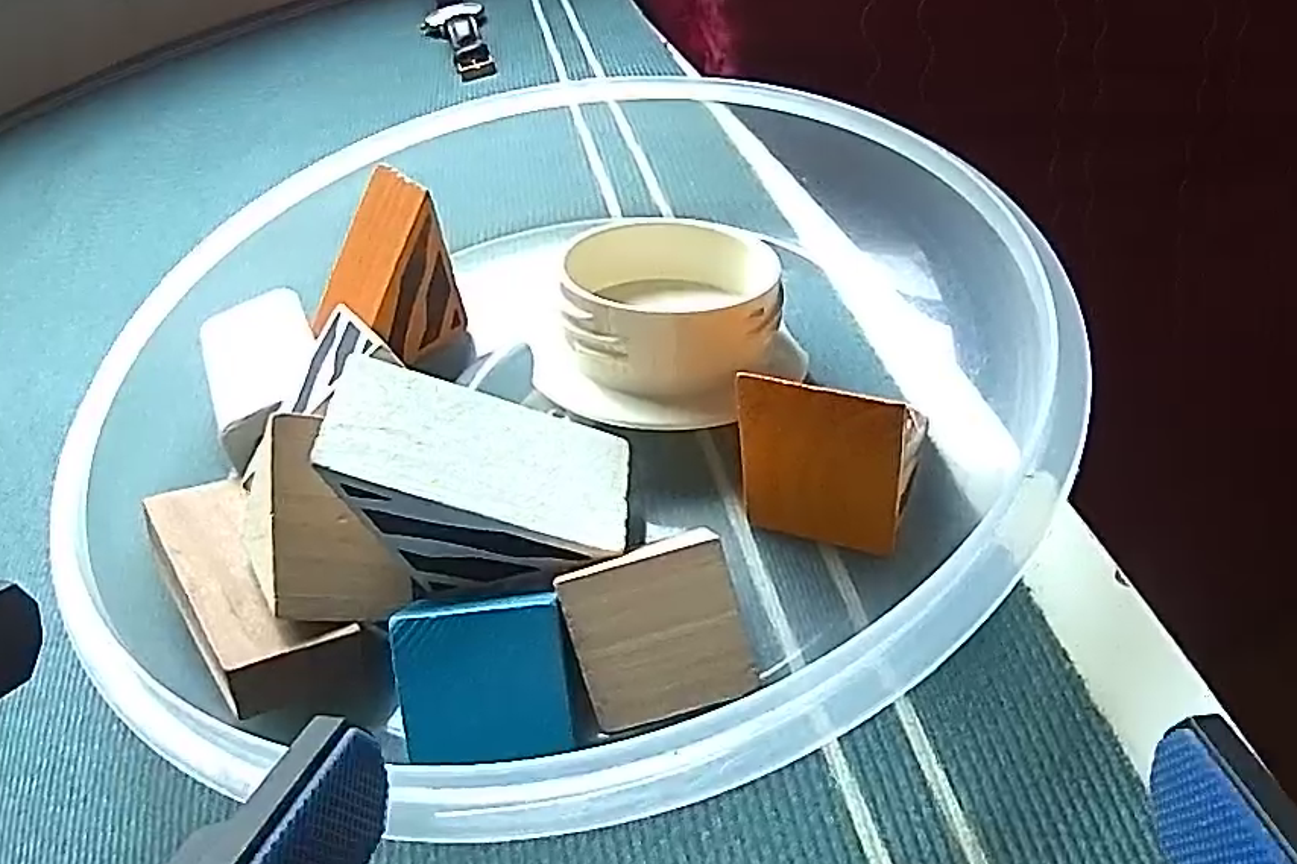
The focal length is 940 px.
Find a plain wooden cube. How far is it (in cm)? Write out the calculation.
Pixel: (653, 627)
Edges: (575, 657), (740, 607)
Size in the image = sqrt((740 - 575)^2 + (657 - 607)^2) = 172 px
Real size ≈ 3.0 cm
Distance = focal length * real size / size in the image = 940 * 3.0 / 172 = 16.4 cm
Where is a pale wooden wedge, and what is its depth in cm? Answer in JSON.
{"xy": [312, 536], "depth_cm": 15.6}
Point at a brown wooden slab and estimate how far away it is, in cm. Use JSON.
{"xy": [220, 599], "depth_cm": 15.3}
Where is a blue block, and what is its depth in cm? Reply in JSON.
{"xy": [480, 676], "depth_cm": 14.9}
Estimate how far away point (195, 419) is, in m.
0.207
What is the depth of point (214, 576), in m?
0.157
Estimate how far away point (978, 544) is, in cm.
13.8
